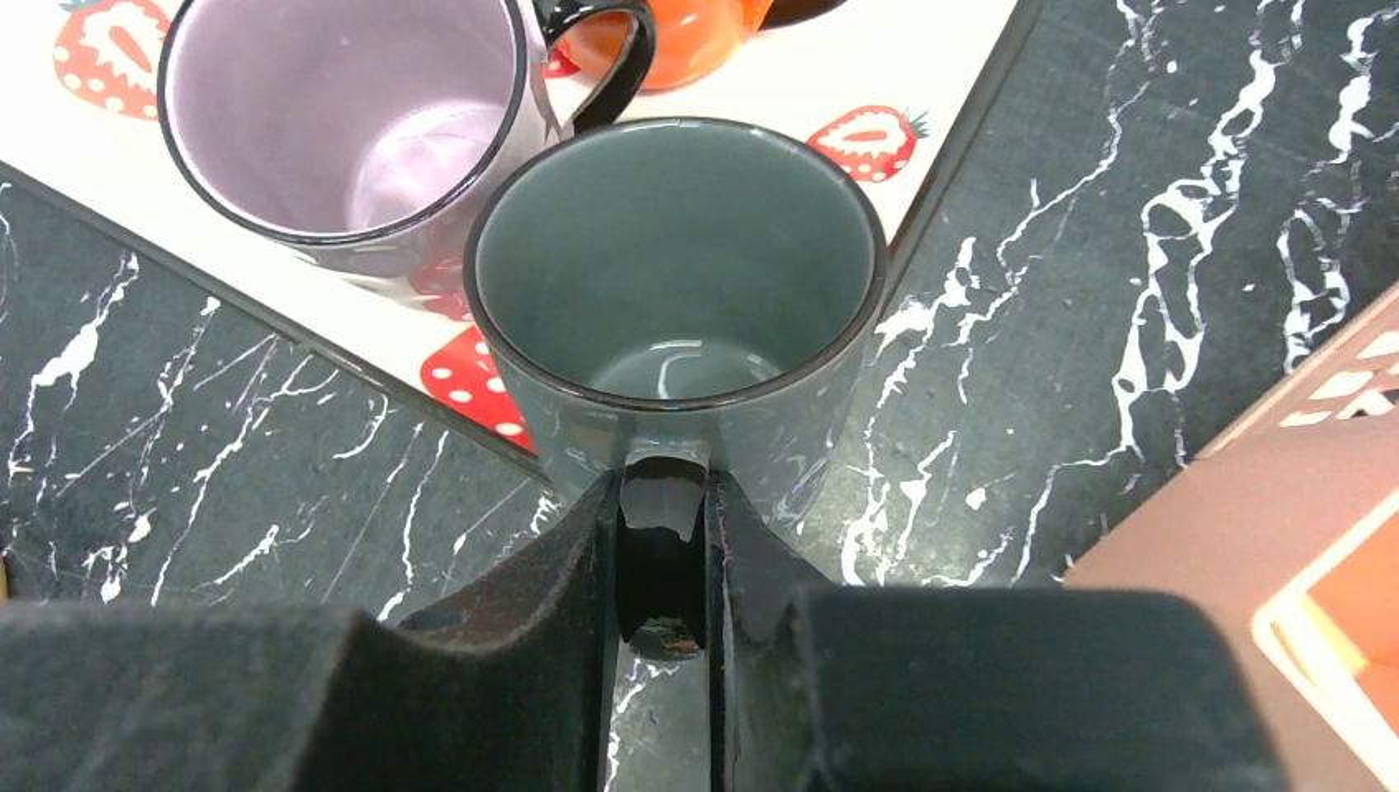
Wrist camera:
would the dark grey-green cup be more than 100 mm across

No.

I need the actual distance from the dark grey-green cup at [677, 251] to the peach desk organizer at [1266, 535], not the on-screen one. Roughly is fine. Answer in a sentence.

The dark grey-green cup at [677, 251] and the peach desk organizer at [1266, 535] sit about 161 mm from each other.

